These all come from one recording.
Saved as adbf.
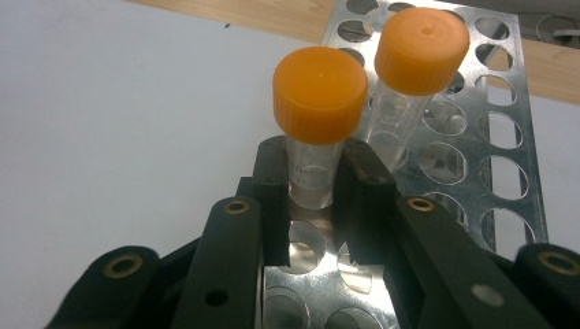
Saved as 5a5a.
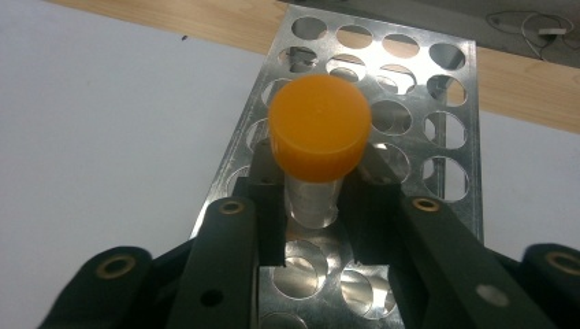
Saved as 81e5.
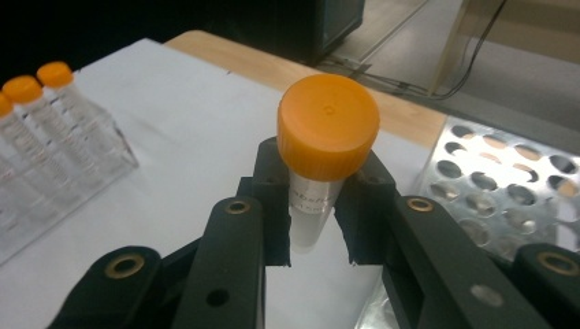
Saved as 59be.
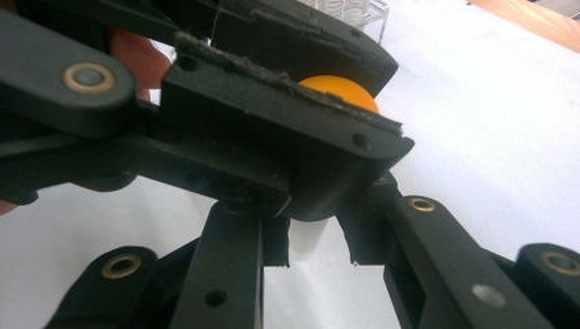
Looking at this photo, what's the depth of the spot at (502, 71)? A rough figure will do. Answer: 271 millimetres
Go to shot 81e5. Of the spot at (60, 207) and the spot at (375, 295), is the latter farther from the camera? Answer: no
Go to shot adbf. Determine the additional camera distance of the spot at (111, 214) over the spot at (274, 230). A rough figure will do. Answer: 104 millimetres
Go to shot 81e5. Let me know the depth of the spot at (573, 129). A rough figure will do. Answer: 1347 millimetres
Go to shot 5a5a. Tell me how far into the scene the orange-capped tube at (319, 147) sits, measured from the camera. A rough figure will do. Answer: 49 millimetres
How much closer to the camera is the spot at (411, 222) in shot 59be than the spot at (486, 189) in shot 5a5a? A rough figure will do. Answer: 128 millimetres
